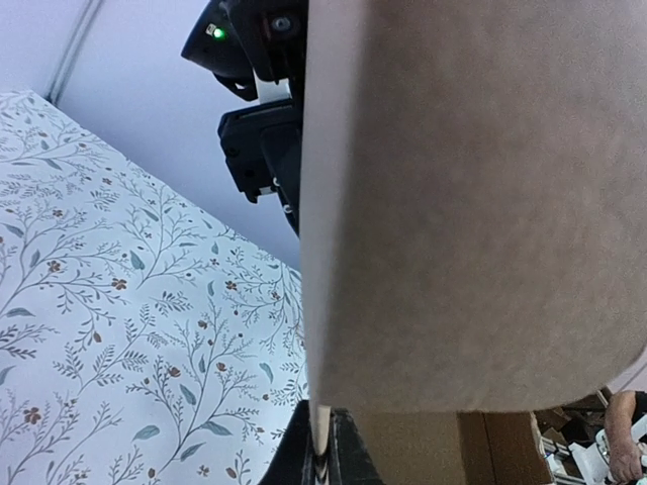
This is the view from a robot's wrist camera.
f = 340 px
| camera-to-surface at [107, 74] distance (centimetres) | 53.6 |
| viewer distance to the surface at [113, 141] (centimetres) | 58.2 |
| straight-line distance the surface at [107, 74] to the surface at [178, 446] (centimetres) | 65.2 |
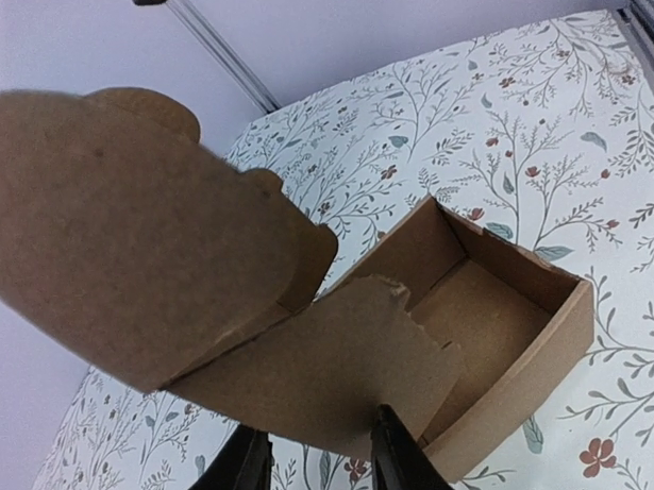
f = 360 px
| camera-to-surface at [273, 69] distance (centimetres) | 69.4 |
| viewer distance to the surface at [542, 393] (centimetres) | 14.1 |
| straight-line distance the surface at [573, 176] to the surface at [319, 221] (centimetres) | 23.5 |
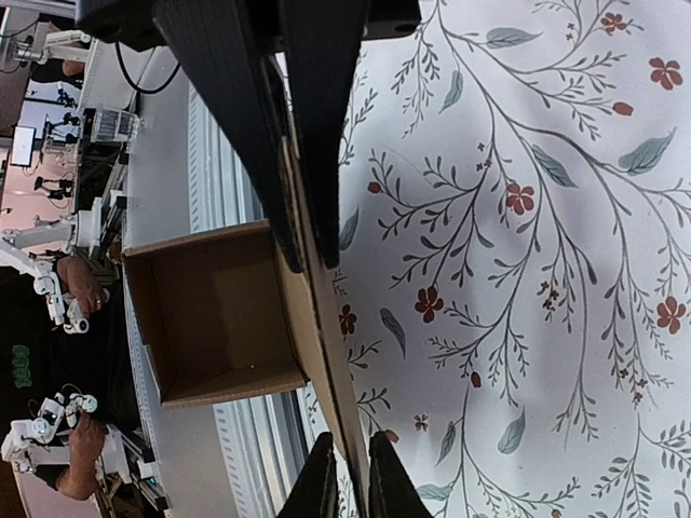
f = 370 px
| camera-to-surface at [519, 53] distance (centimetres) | 15.6 |
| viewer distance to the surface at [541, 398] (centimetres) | 14.8 |
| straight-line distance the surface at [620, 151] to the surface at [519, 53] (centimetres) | 7.3 |
